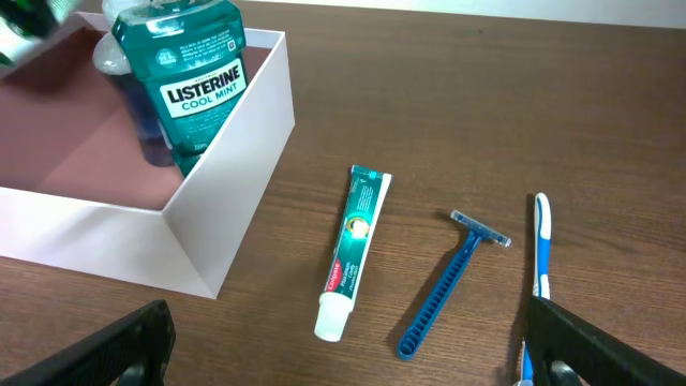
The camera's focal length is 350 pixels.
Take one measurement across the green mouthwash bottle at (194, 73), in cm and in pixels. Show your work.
Physical span ~ 6.8 cm
Edges: (149, 95), (242, 50)
Span in the image = sqrt((242 - 149)**2 + (95 - 50)**2) = 103 px
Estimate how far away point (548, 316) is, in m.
0.079
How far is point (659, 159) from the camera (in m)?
0.323
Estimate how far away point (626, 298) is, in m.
0.231
